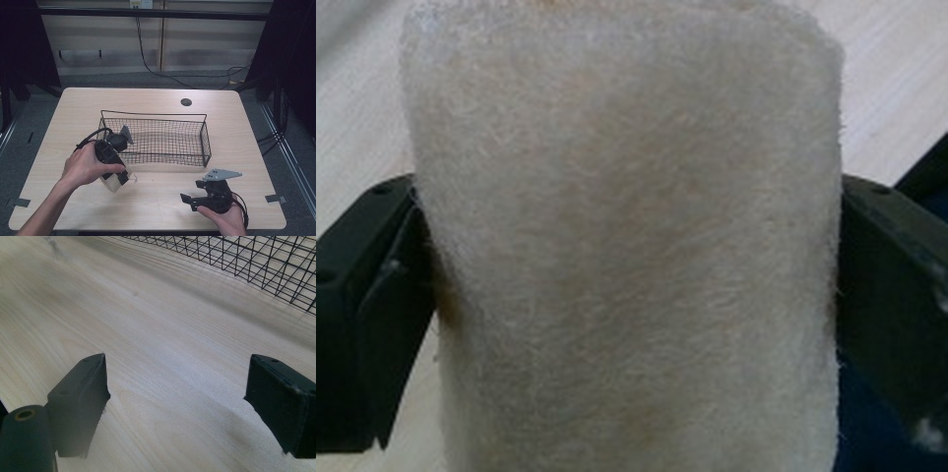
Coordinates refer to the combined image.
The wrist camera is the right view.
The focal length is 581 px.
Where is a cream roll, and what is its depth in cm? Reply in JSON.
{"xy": [624, 241], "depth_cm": 7.1}
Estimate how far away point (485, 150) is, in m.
0.070
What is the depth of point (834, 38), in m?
0.209
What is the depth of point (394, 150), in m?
0.188
